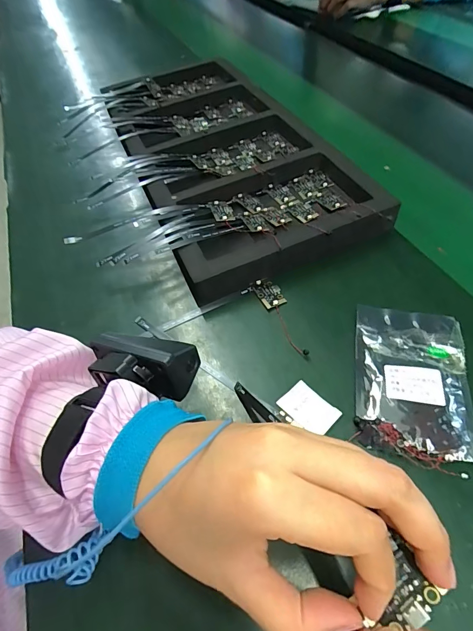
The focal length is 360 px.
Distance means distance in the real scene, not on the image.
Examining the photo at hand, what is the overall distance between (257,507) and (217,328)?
0.212 meters

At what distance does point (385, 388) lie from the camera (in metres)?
0.271

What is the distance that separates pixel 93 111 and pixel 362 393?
0.586 m

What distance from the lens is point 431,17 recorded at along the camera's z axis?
3.490 feet

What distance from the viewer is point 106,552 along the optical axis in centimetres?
22.0

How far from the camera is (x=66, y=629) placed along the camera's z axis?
0.204 meters

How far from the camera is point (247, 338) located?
32.3 centimetres

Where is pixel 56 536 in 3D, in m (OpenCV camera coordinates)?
(-0.099, 0.122, 0.199)

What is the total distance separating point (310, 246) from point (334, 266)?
1.40 inches

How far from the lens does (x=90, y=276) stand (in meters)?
0.383

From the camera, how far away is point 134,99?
57.7 centimetres

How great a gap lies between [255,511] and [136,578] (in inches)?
5.61

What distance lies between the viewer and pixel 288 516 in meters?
0.125

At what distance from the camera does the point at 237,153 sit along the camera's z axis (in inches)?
19.38

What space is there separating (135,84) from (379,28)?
0.870m

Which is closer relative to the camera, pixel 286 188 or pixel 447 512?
pixel 447 512

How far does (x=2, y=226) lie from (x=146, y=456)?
1817 mm

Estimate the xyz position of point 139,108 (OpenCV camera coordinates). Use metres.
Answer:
(-0.148, -0.314, 0.549)

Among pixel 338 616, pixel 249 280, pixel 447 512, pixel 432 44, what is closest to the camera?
pixel 338 616

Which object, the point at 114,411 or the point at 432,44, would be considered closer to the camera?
the point at 114,411

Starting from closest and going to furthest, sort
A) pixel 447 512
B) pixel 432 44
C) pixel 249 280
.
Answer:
pixel 447 512 → pixel 249 280 → pixel 432 44

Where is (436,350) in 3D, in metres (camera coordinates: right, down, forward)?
(0.160, 0.028, 0.291)

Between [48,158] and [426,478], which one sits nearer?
[426,478]
